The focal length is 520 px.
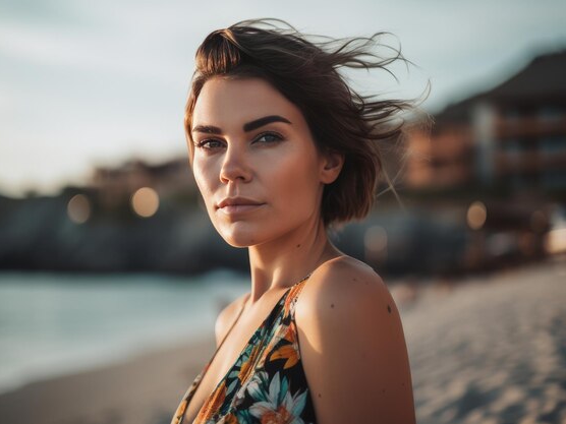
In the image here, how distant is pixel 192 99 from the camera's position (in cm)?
190

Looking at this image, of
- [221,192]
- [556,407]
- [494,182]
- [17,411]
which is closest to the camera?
[221,192]

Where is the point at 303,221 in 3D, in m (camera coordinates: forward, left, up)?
(1.63, -0.07, -0.03)

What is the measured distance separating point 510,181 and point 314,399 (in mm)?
45209

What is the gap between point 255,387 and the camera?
1.30 metres

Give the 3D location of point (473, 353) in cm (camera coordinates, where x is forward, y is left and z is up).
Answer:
(643, -236, -175)

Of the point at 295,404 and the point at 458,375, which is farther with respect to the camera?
the point at 458,375

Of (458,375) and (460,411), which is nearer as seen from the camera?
(460,411)

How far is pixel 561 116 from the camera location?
40844mm

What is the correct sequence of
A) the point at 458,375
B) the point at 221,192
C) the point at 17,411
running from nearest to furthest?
1. the point at 221,192
2. the point at 458,375
3. the point at 17,411

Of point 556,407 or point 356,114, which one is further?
point 556,407

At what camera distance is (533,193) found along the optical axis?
37.3m

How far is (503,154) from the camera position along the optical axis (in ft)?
140

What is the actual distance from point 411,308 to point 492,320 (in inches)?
351

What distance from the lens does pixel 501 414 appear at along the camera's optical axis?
409cm

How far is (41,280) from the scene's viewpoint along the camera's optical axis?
58093 millimetres

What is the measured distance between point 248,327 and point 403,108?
924 mm

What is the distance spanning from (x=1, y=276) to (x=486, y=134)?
5911 centimetres

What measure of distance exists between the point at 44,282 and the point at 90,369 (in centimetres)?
4786

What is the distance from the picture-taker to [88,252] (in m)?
69.4

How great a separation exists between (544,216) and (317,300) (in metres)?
22.9

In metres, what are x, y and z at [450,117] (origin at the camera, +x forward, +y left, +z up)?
(46.97, -15.10, 8.54)

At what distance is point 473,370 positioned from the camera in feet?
18.5
